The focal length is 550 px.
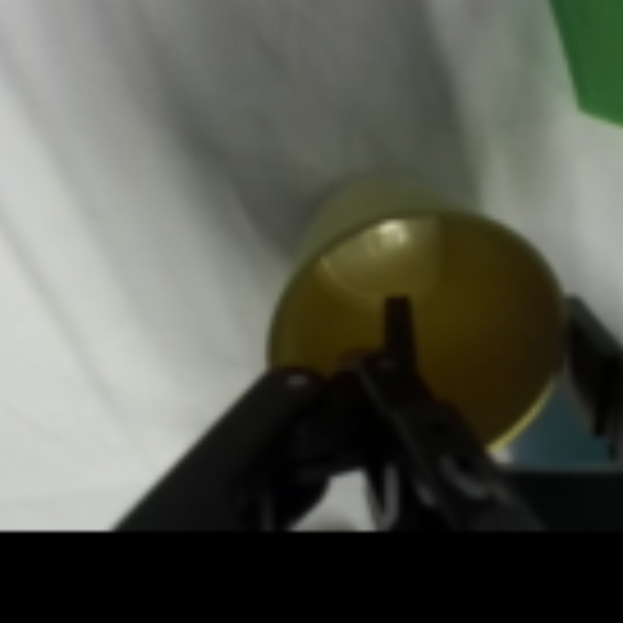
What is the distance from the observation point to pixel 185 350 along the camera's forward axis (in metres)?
0.234

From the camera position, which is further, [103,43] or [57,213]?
[57,213]

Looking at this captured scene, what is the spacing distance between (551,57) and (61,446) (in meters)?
0.248

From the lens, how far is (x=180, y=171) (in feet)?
0.660

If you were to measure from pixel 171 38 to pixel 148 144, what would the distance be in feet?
0.120

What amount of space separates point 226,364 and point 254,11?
13.4cm

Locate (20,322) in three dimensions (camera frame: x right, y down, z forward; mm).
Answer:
(-109, 3, 230)

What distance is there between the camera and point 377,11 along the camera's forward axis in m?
0.174

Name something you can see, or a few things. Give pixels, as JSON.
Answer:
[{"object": "yellow cup", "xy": [419, 322]}]

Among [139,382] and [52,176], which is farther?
[139,382]

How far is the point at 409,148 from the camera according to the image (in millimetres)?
194

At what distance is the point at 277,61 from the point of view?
183 millimetres

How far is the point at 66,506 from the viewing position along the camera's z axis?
270mm

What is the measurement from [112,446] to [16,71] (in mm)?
151

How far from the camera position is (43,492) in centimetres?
26.7

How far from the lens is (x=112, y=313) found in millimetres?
227

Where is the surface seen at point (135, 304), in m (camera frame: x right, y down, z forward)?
(-0.066, -0.003, 0.225)

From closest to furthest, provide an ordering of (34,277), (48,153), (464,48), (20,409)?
1. (464,48)
2. (48,153)
3. (34,277)
4. (20,409)
